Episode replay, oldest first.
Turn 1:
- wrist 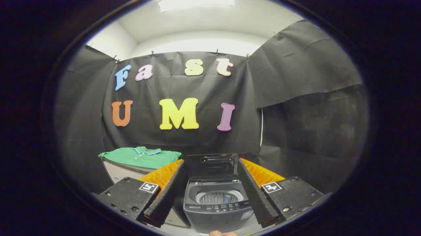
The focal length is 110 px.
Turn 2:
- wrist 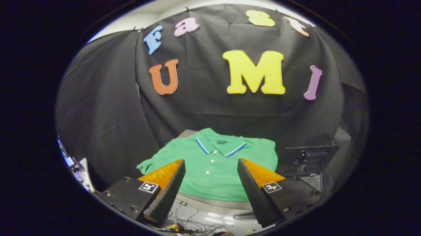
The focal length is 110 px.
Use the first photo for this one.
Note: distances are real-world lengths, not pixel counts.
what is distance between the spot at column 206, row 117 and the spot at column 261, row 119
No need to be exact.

575 millimeters

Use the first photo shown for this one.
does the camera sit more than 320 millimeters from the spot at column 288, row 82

yep

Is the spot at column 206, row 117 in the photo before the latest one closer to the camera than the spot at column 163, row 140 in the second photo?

yep

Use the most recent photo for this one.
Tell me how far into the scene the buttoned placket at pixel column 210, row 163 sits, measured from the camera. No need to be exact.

259 millimeters

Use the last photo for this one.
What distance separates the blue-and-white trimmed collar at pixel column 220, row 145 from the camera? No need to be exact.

322 millimeters

